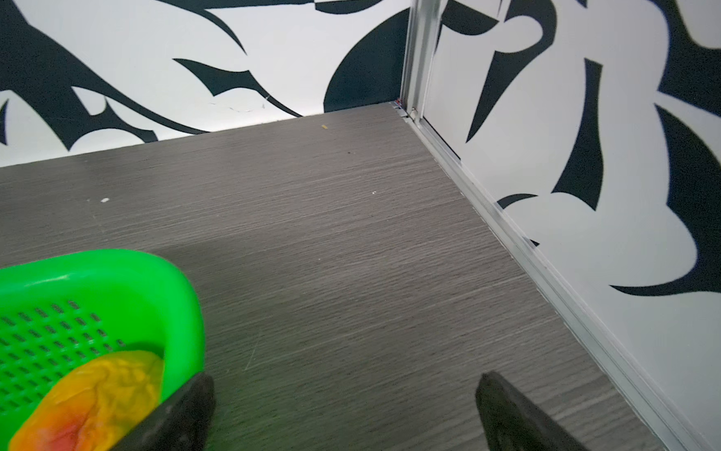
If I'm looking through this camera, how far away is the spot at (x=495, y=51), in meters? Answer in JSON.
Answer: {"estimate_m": 0.321}
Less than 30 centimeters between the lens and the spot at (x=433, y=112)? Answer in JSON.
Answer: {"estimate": false}
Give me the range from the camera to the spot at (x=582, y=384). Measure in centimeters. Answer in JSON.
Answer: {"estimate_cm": 19.6}
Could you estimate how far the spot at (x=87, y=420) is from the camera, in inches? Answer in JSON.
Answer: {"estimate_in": 4.7}
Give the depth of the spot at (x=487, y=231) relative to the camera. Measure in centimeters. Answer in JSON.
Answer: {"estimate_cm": 28.9}
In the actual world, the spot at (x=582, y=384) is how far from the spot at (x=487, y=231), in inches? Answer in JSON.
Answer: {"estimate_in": 5.4}
